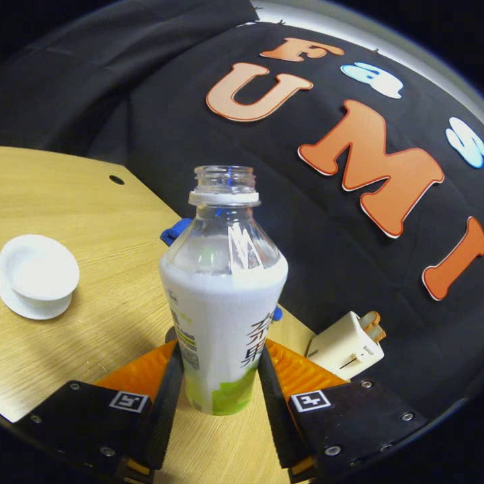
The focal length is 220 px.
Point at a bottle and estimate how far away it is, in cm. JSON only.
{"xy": [224, 266], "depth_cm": 7.2}
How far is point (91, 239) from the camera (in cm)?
31.5
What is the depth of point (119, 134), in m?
0.585
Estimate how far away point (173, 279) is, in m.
0.075
